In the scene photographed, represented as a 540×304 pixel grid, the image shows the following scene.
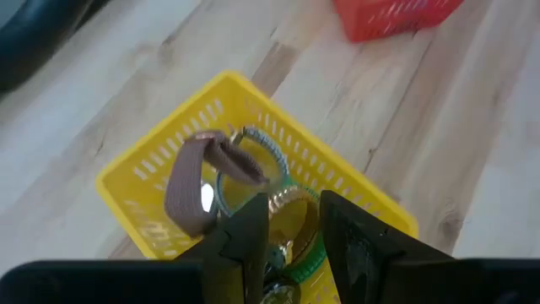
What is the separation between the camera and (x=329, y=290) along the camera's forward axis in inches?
6.88

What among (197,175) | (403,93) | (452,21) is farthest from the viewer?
(452,21)

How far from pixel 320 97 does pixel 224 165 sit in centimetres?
12.2

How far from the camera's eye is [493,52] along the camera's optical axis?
0.804 feet

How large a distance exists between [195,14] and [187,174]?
216 millimetres

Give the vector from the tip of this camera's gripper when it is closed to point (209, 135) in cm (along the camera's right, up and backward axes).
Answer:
(-4.3, 2.9, -3.6)

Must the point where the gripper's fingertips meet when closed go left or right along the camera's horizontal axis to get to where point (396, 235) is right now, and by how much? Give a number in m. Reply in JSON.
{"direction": "right", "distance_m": 0.022}

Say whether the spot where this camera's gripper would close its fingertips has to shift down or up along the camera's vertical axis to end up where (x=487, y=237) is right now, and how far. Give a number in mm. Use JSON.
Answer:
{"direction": "down", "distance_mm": 39}

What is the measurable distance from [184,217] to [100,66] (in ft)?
0.69

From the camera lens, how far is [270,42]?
26.7cm

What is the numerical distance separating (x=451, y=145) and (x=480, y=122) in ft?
0.11

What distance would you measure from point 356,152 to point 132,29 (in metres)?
0.26

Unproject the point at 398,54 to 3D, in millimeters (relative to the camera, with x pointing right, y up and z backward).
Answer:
(117, 93, -251)

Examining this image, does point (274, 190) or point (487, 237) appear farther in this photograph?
point (487, 237)

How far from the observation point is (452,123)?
222mm

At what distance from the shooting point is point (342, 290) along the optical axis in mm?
84

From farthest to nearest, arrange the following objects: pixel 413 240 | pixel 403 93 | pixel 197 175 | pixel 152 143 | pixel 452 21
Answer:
1. pixel 452 21
2. pixel 403 93
3. pixel 152 143
4. pixel 197 175
5. pixel 413 240

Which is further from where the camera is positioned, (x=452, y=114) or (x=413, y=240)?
(x=452, y=114)

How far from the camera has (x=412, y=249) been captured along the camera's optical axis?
0.06 meters

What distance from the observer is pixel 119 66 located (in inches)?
10.55

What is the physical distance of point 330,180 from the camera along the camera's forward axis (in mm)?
173

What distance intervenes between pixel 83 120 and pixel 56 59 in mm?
87

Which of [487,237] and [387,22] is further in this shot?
[387,22]

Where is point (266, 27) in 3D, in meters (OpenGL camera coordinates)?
(-0.006, 0.128, -0.274)

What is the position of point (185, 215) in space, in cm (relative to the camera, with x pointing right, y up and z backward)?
(-4.7, -3.3, -14.9)

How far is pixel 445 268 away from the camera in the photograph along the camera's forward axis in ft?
0.14

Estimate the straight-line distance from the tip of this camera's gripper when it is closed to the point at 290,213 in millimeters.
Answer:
48
